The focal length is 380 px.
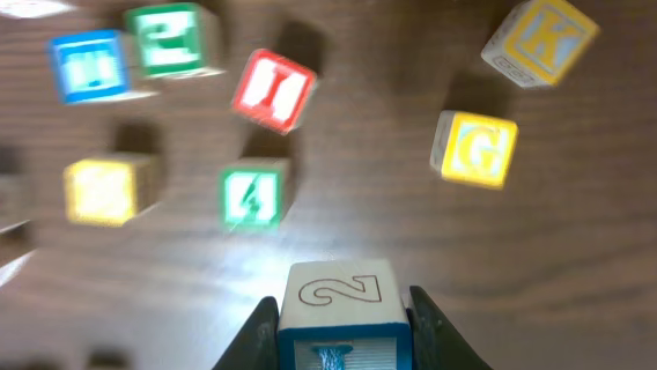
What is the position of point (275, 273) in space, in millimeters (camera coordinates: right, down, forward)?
(-32, 54, 230)

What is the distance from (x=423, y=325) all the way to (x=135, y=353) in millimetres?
244

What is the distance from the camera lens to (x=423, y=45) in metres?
0.20

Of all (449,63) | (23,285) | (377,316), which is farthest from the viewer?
(23,285)

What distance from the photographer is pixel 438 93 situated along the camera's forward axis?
0.20 metres

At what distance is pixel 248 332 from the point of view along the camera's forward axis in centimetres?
7.5

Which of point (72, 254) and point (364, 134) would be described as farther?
point (72, 254)

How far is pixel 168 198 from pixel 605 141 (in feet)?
0.82

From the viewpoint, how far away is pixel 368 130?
0.21 m

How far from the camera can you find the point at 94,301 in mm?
242

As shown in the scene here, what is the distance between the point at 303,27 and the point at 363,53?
3.5cm

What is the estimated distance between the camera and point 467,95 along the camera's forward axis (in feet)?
0.66

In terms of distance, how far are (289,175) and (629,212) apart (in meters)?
0.19

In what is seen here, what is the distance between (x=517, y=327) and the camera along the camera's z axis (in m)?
0.23

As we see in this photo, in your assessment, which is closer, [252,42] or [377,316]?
[377,316]

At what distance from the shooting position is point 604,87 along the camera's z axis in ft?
0.64

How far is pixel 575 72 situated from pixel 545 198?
69 millimetres

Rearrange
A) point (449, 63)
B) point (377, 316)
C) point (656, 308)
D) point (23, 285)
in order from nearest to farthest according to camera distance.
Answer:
point (377, 316)
point (449, 63)
point (656, 308)
point (23, 285)

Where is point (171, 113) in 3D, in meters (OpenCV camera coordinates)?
(-0.089, -0.040, 0.213)

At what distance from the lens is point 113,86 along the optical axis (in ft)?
0.59

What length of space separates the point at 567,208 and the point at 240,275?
196mm

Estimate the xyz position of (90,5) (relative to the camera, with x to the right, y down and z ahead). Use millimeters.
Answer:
(-129, -98, 203)

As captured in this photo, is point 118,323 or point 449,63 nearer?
point 449,63
